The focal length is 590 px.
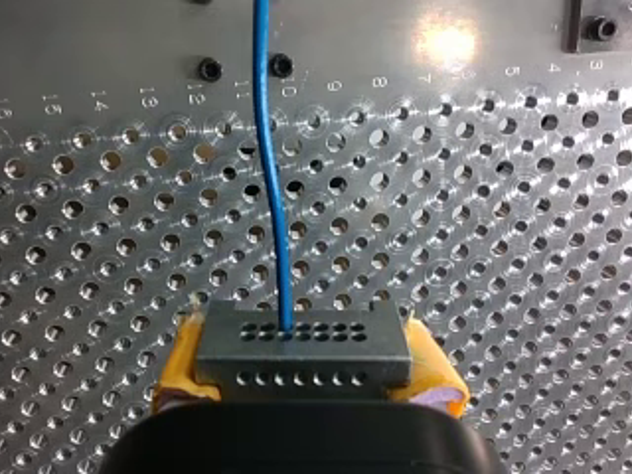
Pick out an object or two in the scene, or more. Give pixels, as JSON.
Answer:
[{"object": "grey connector", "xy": [303, 344]}, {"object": "blue cable", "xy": [271, 178]}]

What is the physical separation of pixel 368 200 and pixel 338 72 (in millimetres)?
60

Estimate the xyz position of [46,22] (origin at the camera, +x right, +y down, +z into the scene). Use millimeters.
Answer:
(-108, -85, 237)

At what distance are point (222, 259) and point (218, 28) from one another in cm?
10.3

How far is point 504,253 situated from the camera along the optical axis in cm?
30.3

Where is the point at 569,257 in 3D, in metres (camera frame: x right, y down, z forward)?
(0.129, 0.011, 0.309)

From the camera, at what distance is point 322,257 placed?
28.9 cm

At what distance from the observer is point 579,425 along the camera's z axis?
13.68 inches

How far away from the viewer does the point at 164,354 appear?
293mm

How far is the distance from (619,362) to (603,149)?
4.89 inches

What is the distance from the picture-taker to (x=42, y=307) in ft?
0.904

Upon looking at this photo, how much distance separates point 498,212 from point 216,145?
0.464 ft

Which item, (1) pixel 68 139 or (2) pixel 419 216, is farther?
(2) pixel 419 216

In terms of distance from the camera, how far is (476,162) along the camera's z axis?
0.934 feet

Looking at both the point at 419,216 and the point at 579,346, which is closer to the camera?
the point at 419,216

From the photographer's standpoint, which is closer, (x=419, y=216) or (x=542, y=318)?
(x=419, y=216)

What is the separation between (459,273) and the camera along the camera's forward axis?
0.303 metres

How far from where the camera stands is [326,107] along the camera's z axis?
10.45 inches
